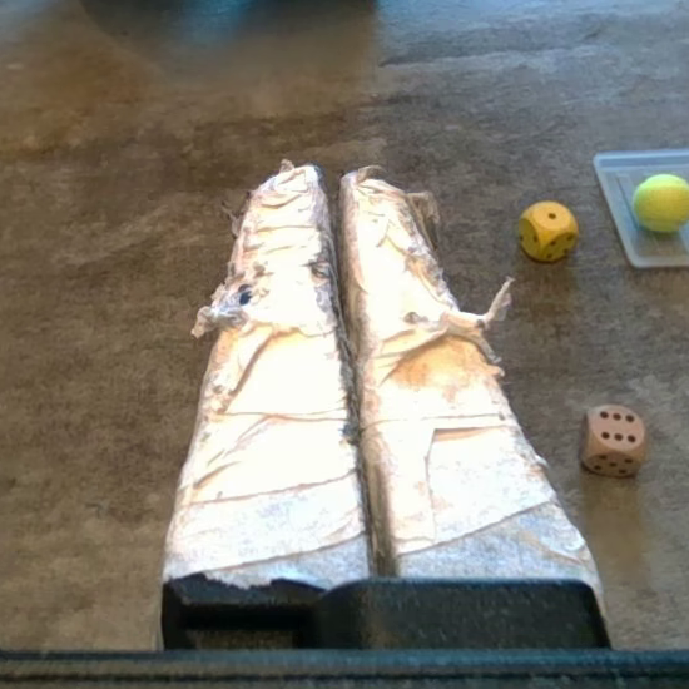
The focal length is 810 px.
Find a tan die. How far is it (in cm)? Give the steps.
Location: (613, 441)
Edges: (613, 405), (613, 477)
Size in the image = 477 - 405 = 72 px
Physical size ~ 6.7 cm
Depth = focal length * physical size / size in the image = 810 * 6.7 / 72 = 75.4 cm
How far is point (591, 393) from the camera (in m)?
0.810
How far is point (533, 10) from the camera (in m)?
1.260
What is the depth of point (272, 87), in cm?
117.3
